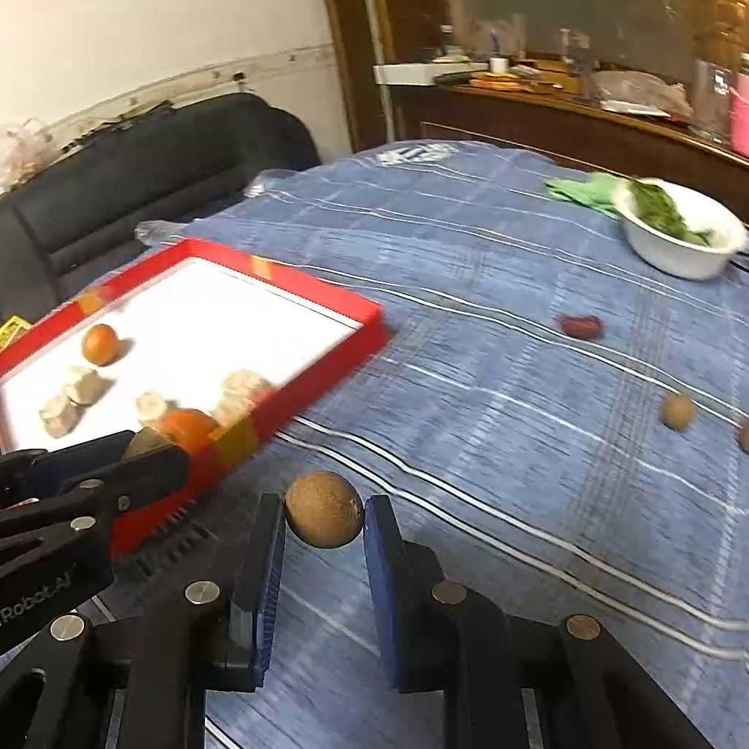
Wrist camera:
[request] If the brown round fruit at 325,511 were pushed to the small brown fruit at 679,409, would it move closer to the viewer or farther from the viewer?
Options: closer | farther
[reply] farther
[request] compared to the red-rimmed white tray at 200,311, is the small brown fruit at 679,409 farther from or closer to the camera?
Options: farther | closer
[reply] closer
[request] From the camera's viewpoint, does the brown round fruit at 325,511 sit closer or farther than the green cloth at 594,194?
Options: farther | closer
[reply] closer
[request] To get the red-rimmed white tray at 200,311 over to the brown round fruit at 325,511, would it have to go right or left in the image?
Options: left | right
[reply] right
[request] I need the image direction: is the green cloth at 594,194 up or down from the brown round fruit at 325,511 in this shot?
Options: up | down
[reply] up
